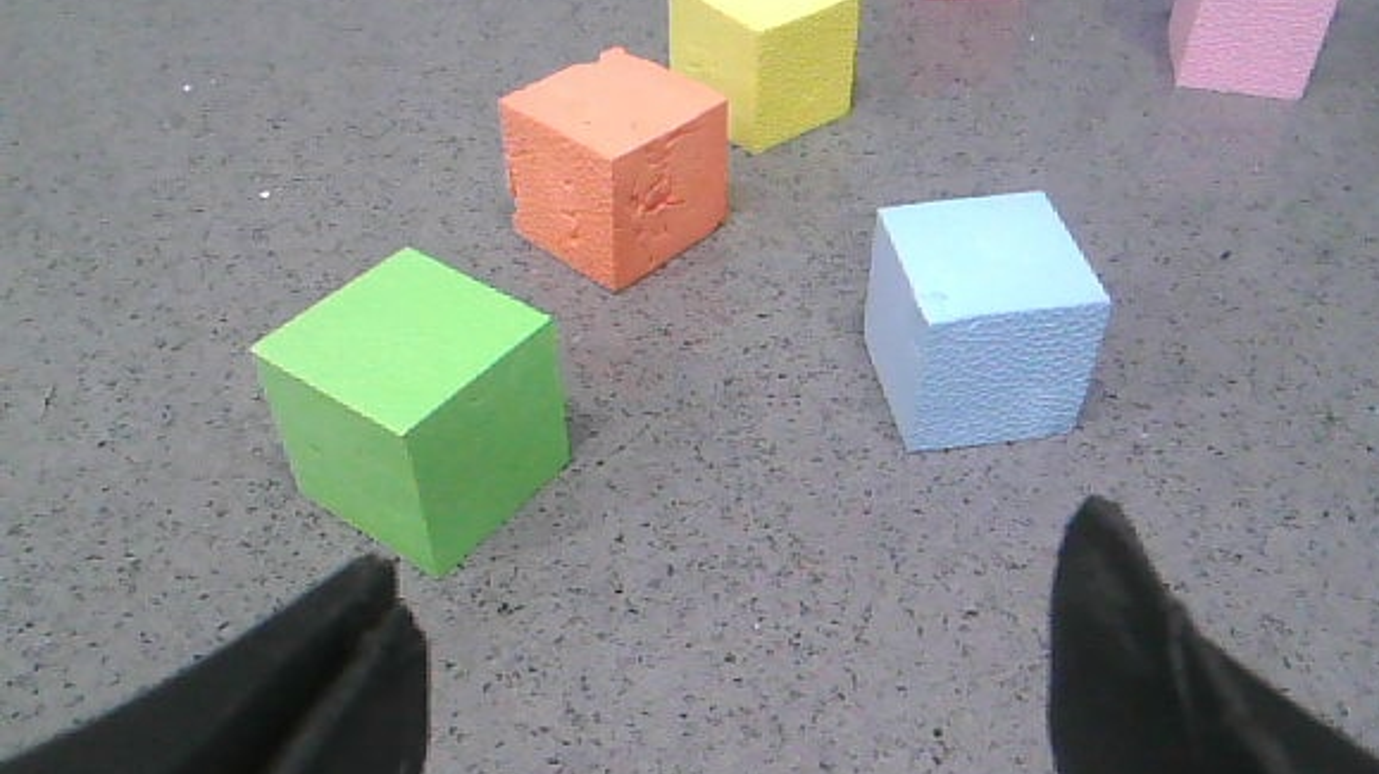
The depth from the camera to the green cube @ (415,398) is 0.316 meters.
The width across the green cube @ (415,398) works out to 0.090 meters.
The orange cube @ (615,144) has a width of 0.084 meters.
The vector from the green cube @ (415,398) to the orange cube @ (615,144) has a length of 0.139 meters.
